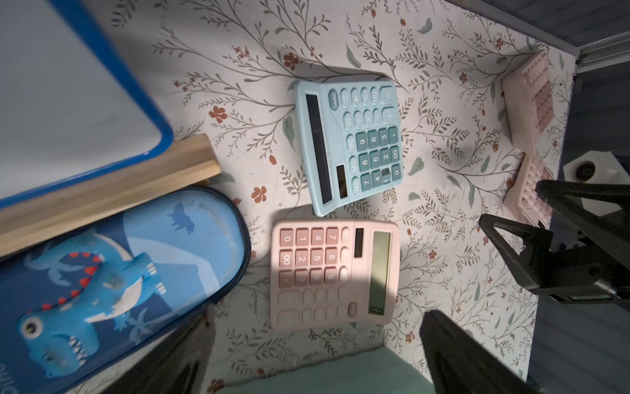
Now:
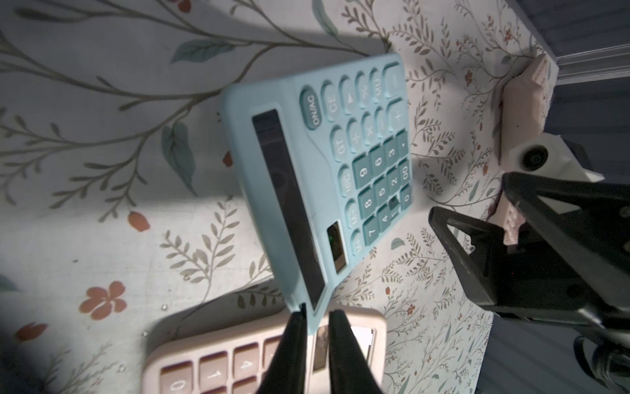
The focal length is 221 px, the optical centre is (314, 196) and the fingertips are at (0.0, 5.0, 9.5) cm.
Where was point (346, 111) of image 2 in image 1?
[353, 105]
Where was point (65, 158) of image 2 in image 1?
[252, 131]
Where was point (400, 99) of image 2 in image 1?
[391, 106]
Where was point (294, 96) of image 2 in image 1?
[326, 92]
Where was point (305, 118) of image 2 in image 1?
[330, 103]
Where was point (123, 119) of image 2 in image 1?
[270, 115]
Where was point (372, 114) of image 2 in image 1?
[371, 111]
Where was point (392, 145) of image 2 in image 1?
[385, 132]
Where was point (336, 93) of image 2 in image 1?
[348, 95]
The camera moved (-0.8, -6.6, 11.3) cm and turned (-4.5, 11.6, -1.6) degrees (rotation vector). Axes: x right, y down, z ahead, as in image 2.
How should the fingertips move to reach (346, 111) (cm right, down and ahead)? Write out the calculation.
Same point in image 1: (353, 105)
Lens distortion: small, but non-square pixels can throw off triangulation
Depth by eye ≈ 11.5 cm
Right of the camera ≈ 1.7 cm
Down from the camera ≈ -4.1 cm
From the fingertips = (right, down, depth) − fingertips = (1.7, -4.1, 11.5) − (0.0, 5.0, 9.5) = (1.7, -9.1, 2.0) cm
Between the fingers? no
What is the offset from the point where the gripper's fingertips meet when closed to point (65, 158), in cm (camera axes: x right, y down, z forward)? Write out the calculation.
Same point in image 1: (252, 131)
Lens distortion: small
Without the rotation = (252, 131) rotated by (4.5, -11.6, 1.6) degrees = (200, 103)
Parallax in x = 200 − 65 = 135 px
Pixels from centre = 200 − 314 = -114 px
Depth = (focal length × move right − pixels from centre × move ahead) ÷ parallax = (221 × (-0.8) − (-114) × 11.3) ÷ 135 = (-176.8 − (-1288.2)) ÷ 135 = 1111.4 ÷ 135 = 8.2 cm
Right of the camera = (x − centre x) × depth ÷ focal length = (65 − 314) × 8.2 ÷ 221 = -9.2 cm
Down from the camera = (y − centre y) × depth ÷ focal length = (158 − 196) × 8.2 ÷ 221 = -1.4 cm
From the fingertips = (right, down, depth) − fingertips = (-9.2, -1.4, 8.2) − (0.0, 5.0, 9.5) = (-9.2, -6.4, -1.3) cm
Between the fingers? no
